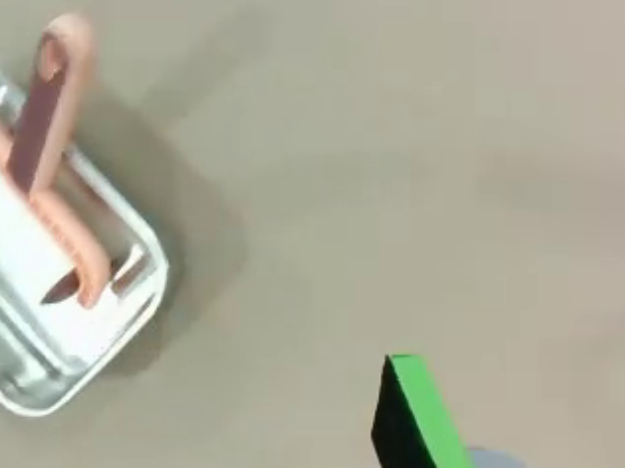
* **pixel 602,116 camera distance:** 35.7 cm
* **distance between pixel 48,419 and pixel 24,278:** 9.9 cm
* **depth to pixel 528,86:** 36.2 cm
